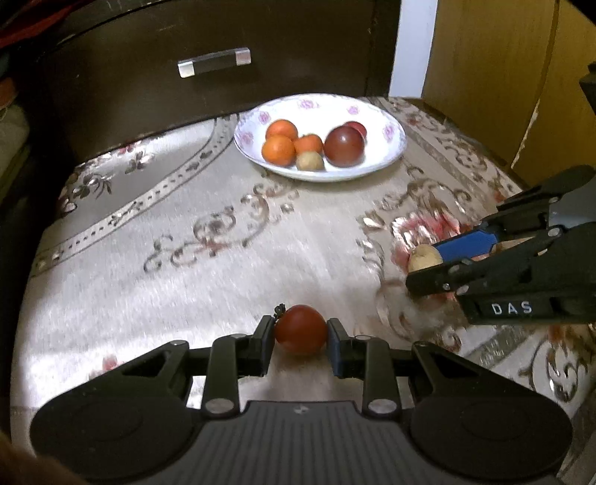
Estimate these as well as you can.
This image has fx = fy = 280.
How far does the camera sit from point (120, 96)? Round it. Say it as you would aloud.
twenty-five centimetres
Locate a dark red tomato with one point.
(345, 146)
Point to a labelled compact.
no labelled compact in this image
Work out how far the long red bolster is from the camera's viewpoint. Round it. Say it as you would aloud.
no long red bolster in this image
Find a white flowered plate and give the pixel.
(395, 131)
